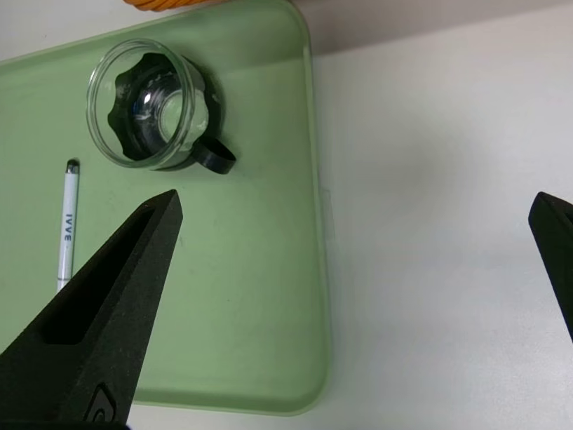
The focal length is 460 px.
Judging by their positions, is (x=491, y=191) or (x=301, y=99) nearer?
(x=491, y=191)

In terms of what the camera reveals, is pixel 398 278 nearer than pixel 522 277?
No

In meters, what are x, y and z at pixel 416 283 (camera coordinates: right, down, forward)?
(0.078, 0.041, 0.267)

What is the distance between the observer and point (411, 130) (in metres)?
0.269

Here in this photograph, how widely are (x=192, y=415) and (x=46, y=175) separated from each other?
221 millimetres

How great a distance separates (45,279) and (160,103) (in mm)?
177

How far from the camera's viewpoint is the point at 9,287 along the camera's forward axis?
392 mm

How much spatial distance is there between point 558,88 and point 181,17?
0.797 feet

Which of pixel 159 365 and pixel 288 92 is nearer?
pixel 288 92

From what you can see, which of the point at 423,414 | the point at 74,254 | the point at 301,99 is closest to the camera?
the point at 423,414

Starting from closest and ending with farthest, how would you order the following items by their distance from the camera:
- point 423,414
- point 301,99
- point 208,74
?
point 423,414, point 301,99, point 208,74

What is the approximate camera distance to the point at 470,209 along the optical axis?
25.6 centimetres

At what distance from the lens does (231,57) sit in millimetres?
313

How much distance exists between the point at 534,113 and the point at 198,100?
0.627 ft

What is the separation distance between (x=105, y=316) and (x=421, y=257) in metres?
0.219

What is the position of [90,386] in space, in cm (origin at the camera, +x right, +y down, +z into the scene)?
(-3.0, 2.7, 7.1)

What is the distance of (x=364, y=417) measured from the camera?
10.97 inches

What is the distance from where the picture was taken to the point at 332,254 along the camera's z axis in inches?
11.30

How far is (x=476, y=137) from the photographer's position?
0.255 metres

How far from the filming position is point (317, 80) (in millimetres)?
292

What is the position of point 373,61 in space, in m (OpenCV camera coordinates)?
(0.054, -0.094, 0.278)

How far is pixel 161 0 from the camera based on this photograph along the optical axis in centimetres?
23.1

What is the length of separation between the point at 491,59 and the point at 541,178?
0.239 ft
